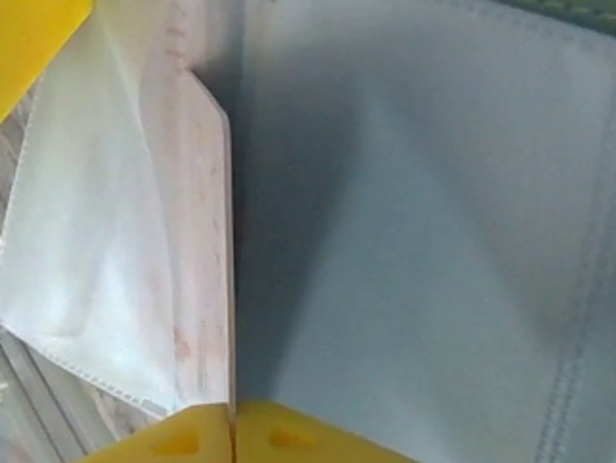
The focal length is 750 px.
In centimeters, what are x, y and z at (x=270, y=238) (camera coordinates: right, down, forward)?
(-0.6, 0.1, 11.7)

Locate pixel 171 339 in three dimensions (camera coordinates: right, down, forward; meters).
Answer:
(-0.026, 0.021, 0.144)

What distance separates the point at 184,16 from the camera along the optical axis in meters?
0.12

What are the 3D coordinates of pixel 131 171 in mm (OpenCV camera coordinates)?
(-34, -12, 142)

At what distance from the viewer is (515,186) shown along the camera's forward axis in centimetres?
8.4

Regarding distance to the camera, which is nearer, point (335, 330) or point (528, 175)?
point (528, 175)

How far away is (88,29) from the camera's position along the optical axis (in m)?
0.14

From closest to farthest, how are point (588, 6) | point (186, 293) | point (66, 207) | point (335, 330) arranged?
point (588, 6), point (335, 330), point (186, 293), point (66, 207)

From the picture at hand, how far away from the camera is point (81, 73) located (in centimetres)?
14.5

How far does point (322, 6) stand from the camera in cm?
9.8

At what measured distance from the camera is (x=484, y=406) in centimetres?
9.7

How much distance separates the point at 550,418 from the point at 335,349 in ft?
0.11

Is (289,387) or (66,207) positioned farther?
(66,207)

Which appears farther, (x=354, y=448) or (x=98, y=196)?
(x=98, y=196)

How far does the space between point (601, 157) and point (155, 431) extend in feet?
0.18

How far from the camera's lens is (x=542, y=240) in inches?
3.29

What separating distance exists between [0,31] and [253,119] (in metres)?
0.05

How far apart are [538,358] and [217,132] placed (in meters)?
0.06

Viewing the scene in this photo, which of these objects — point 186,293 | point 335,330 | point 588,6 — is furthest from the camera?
point 186,293

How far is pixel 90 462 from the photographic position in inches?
3.01

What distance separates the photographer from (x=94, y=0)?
136 millimetres

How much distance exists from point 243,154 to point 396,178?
3.0 cm

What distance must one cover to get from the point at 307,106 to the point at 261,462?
0.05 m
